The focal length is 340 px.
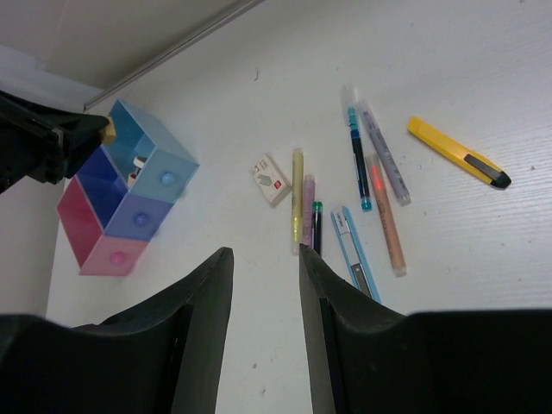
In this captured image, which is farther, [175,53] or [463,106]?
[175,53]

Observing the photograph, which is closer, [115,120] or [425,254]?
[425,254]

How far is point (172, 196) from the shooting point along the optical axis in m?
0.500

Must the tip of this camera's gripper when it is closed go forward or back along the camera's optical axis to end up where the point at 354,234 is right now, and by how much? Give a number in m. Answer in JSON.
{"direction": "forward", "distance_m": 0.183}

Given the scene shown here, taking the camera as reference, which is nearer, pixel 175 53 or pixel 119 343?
pixel 119 343

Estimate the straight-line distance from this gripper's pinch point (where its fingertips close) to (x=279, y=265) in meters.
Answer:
0.236

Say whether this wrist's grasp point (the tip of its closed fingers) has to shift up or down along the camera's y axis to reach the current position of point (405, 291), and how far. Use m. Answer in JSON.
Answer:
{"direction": "down", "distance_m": 0.053}

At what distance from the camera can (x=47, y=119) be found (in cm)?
36.7

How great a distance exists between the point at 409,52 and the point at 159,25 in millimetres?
465

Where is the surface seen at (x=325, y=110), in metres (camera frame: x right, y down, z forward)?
(0.055, -0.112, 0.388)

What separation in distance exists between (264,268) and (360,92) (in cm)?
22.2

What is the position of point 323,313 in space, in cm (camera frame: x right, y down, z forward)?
(1.0, 2.4, 7.7)

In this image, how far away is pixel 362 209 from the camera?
337 millimetres

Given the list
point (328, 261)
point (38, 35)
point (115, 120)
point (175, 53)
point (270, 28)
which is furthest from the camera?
point (38, 35)

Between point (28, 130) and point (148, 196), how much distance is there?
6.24 inches

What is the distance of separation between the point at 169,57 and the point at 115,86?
174 mm

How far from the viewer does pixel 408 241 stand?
0.307 metres

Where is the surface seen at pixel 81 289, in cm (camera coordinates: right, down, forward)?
(-35.7, 14.5, 61.5)

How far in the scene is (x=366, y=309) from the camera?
0.261ft

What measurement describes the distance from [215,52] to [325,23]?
0.642ft

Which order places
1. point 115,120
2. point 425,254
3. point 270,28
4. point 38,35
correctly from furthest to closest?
point 38,35
point 115,120
point 270,28
point 425,254

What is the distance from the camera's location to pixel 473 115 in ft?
0.973

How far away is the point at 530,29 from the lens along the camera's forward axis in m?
0.285

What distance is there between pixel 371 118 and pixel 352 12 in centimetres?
14.7

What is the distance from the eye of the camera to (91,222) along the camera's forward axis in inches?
22.25

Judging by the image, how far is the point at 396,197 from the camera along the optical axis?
12.63 inches

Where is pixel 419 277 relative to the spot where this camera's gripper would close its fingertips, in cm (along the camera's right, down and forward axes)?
(12.9, 4.0, 14.6)
